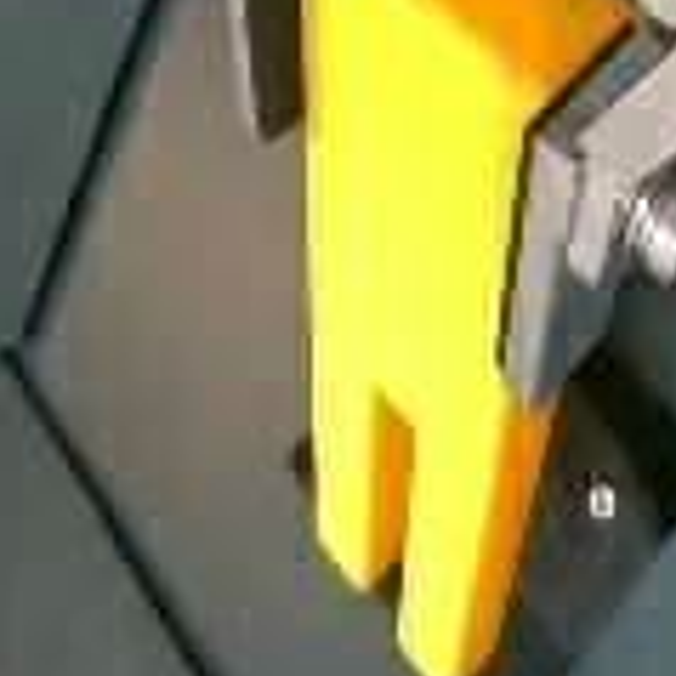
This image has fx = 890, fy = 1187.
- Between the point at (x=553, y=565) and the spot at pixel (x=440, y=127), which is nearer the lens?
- the spot at pixel (x=440, y=127)
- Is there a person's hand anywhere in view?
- No, no hand is visible.
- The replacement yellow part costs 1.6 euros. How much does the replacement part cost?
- 1.6 euros
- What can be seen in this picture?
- A bright yellow block with a notched, two-pronged end sits between grey gripper jaws above a dark grey surface with angled panels.
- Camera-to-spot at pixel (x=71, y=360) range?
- 47.6 cm
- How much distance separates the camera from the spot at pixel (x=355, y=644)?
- 39.0 cm
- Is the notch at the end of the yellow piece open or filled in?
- The notch is open.
